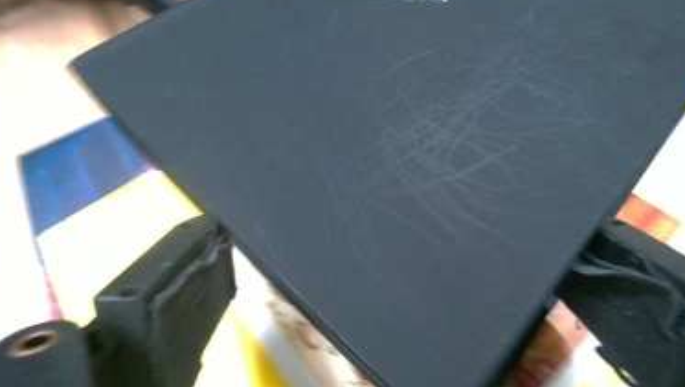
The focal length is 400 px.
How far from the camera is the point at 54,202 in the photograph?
0.160 m

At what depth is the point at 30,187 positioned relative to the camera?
0.165 meters

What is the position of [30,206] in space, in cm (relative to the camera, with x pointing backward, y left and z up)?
(-16.0, 12.2, -0.5)

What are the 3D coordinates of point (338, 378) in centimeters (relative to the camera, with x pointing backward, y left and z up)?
(-10.1, 0.1, -4.7)

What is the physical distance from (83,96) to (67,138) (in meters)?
0.107

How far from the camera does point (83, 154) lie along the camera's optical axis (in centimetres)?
17.4

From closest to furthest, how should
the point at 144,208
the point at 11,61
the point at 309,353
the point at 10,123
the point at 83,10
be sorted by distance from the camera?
the point at 309,353
the point at 144,208
the point at 10,123
the point at 11,61
the point at 83,10

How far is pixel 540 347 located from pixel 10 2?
0.443 meters

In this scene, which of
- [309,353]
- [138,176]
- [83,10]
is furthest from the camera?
[83,10]

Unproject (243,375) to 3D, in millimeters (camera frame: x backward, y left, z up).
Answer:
(-105, 26, -48)

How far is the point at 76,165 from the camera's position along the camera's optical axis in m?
0.170

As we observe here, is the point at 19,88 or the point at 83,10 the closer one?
the point at 19,88

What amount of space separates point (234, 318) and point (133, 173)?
0.087 metres

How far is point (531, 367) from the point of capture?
0.095 meters

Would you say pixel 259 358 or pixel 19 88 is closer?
pixel 259 358

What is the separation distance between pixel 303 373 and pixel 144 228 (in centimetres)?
7.2

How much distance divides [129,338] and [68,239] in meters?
0.092

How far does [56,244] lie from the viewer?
0.132 m

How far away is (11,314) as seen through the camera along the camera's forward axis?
189mm

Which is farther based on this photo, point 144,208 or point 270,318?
point 144,208

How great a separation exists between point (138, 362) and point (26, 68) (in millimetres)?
316

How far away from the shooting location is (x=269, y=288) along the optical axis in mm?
110

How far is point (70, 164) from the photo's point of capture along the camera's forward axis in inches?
6.74
